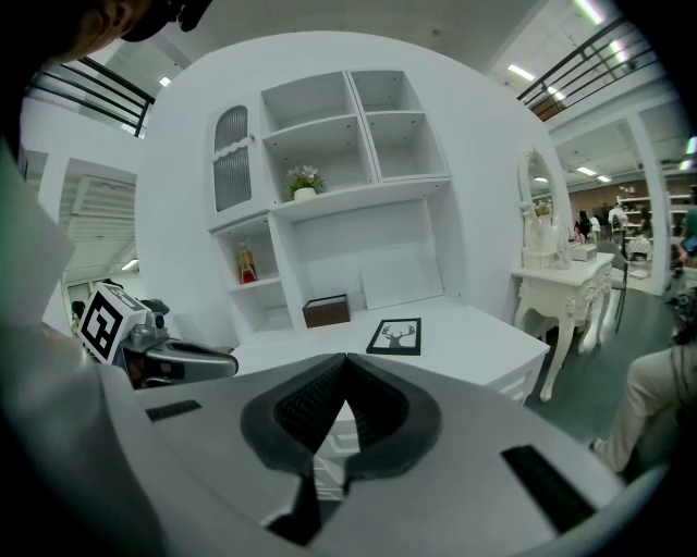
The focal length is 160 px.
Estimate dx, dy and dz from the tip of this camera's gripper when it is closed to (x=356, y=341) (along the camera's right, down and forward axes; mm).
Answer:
(31, 169, 434)

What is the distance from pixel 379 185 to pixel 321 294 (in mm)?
577

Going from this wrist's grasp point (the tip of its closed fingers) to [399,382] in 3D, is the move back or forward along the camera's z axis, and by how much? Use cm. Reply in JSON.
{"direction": "back", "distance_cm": 4.3}

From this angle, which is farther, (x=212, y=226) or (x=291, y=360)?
(x=212, y=226)

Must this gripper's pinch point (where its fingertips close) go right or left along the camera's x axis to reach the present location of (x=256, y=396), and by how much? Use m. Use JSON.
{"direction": "left", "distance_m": 0.028}

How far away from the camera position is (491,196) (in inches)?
27.59

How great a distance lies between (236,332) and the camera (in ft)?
2.033

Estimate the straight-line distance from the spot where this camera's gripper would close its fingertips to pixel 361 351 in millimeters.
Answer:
408

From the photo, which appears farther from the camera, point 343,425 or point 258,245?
point 258,245

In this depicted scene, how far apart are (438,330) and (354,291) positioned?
45.1cm

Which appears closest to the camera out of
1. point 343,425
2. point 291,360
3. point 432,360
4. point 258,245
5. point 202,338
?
point 343,425

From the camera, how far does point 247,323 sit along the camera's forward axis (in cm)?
68.4

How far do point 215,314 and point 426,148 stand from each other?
1.466m

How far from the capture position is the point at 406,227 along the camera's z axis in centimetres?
79.3

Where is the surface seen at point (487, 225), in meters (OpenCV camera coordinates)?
(0.752, -0.276, 0.727)

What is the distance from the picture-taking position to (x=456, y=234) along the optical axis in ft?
1.925

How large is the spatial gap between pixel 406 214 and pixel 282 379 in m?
0.865

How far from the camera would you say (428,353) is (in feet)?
1.304

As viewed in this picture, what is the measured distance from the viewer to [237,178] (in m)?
0.520

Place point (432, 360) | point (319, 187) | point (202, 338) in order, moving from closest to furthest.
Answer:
point (432, 360), point (319, 187), point (202, 338)

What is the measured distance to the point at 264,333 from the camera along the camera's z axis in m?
0.708

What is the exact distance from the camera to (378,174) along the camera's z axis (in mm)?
528

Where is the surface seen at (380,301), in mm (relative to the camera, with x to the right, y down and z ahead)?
(152, 127, 799)

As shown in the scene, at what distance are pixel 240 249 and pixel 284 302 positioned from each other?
1.161 ft

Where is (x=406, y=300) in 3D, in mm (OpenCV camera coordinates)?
(283, 123, 791)

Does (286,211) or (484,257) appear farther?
(484,257)

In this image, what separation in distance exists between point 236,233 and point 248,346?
1.629 ft
